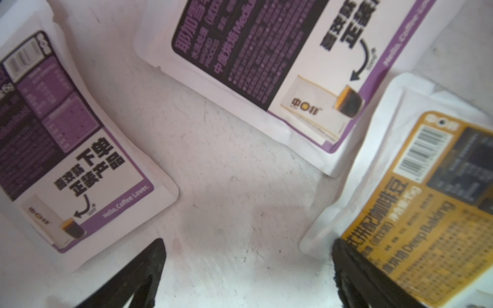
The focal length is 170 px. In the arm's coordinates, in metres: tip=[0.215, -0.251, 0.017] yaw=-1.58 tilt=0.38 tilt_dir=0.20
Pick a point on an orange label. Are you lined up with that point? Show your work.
Orange label: at (416, 213)
Spot straight below the gripper: (248, 238)
Offset right in the picture ~ 0.081 m
Offset up in the picture ~ 0.024 m
Picture right, in the arm's axes = (cos(yaw), sin(yaw)) = (cos(-1.58), sin(-1.58)) = (-0.009, -1.000)
Picture up, in the arm's axes = (-sin(yaw), cos(yaw)) = (1.000, -0.009)
Move = offset right * picture right + offset up * picture up = 0.081 * (-0.009, -1.000) + 0.024 * (1.000, -0.009) = (0.023, -0.081) m
New position = tip + move = (0.215, -0.251) + (0.023, -0.081) = (0.238, -0.332) m
Distance to move = sqrt(0.023**2 + (-0.081)**2) = 0.084 m
Lined up (within 0.02 m)? 0.084 >= 0.02, so no
